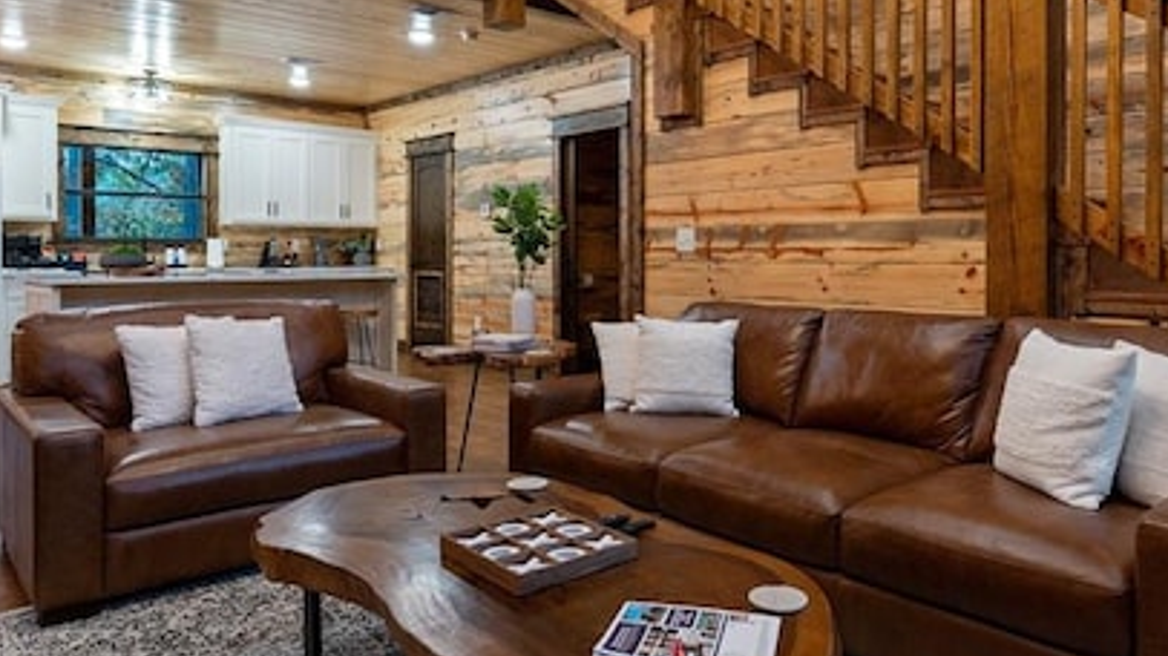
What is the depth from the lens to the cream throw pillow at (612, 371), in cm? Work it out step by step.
Opposite edges: (615, 322), (617, 410)
True size across the view ~ 34.7 cm
Size in pixels = sqrt((617 - 615)**2 + (410 - 322)**2) = 88 px
Focal length ~ 890 px
Depth = focal length * true size / size in pixels = 890 * 34.7 / 88 = 350.9 cm
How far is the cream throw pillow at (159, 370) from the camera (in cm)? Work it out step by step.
Opposite edges: (149, 324), (165, 428)
True size across the view ~ 37.6 cm
Size in pixels = sqrt((165 - 149)**2 + (428 - 324)**2) = 105 px
Depth = focal length * true size / size in pixels = 890 * 37.6 / 105 = 318.7 cm
